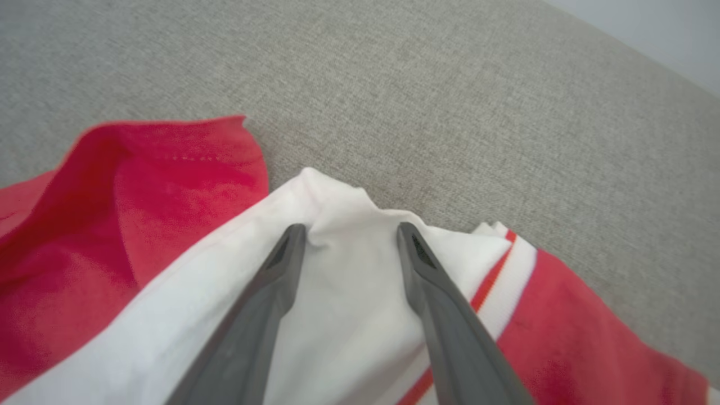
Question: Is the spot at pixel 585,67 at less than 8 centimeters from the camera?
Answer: nope

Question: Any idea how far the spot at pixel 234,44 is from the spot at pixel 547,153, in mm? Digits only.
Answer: 150

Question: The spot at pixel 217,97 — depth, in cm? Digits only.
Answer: 12.0

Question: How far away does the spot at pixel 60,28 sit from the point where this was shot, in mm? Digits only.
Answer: 135

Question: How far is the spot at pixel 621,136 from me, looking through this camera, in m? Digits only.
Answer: 0.119

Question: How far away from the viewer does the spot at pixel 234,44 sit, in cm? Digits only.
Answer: 12.9

